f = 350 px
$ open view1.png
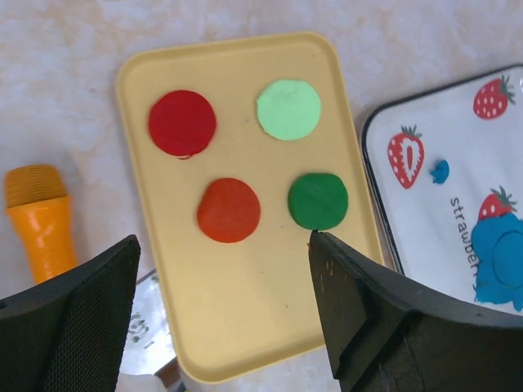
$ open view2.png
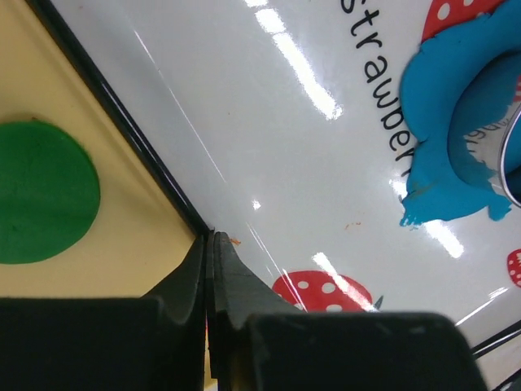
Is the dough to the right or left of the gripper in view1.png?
right

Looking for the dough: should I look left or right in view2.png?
left

